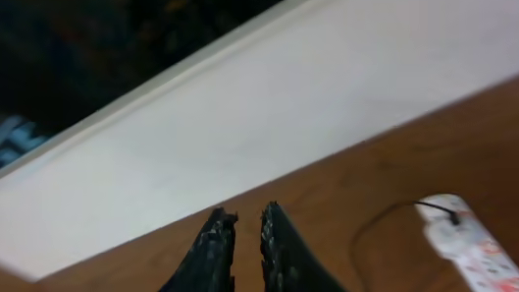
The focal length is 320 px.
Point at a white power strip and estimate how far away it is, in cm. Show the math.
Position in the image: (465, 244)
Endpoints: (455, 264), (491, 235)
Span in pixels = √((491 − 455)² + (264 − 235)²) = 46 px
Physical span ≈ 7.2 cm
Depth = focal length × physical span ÷ span in pixels = 320 × 7.2 ÷ 46 = 50.1 cm
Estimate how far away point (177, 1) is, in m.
1.079
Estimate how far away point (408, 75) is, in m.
0.657
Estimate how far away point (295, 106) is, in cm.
68.2
